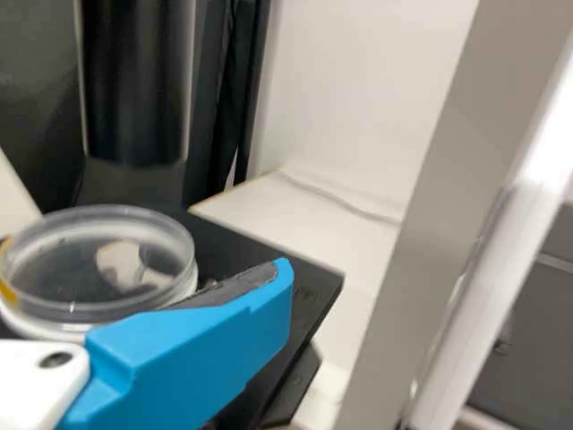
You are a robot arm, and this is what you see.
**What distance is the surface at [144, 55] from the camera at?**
0.158 m

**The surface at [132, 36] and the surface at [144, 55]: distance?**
0.008 m

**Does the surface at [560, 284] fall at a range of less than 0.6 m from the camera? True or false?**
True

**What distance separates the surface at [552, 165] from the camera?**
0.174 m

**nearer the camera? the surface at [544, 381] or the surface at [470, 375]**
The surface at [470, 375]

